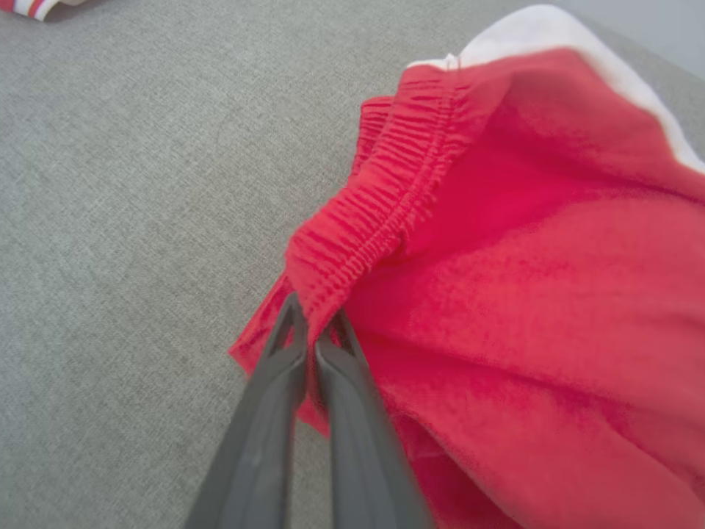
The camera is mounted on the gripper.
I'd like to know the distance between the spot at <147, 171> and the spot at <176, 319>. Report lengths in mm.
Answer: 73
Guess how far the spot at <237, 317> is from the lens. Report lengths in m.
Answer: 0.137
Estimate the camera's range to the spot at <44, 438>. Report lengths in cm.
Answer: 12.1
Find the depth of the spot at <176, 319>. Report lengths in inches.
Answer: 5.3
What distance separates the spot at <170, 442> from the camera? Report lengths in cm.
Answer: 12.1
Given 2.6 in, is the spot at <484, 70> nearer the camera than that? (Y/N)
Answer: N
